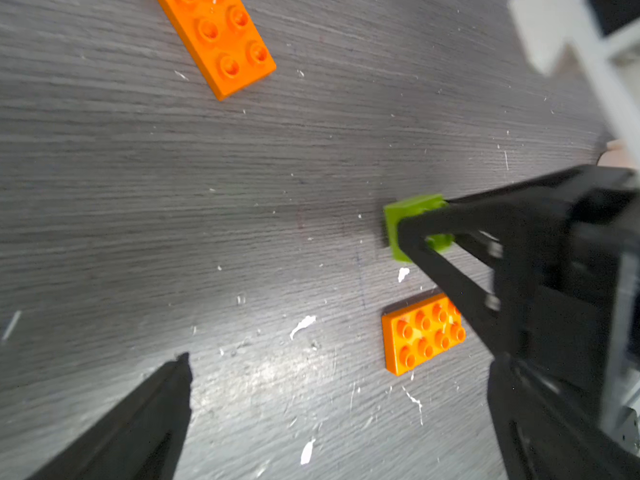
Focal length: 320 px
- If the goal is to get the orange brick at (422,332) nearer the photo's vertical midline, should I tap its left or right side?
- Right.
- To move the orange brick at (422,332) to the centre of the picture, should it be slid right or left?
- Left.
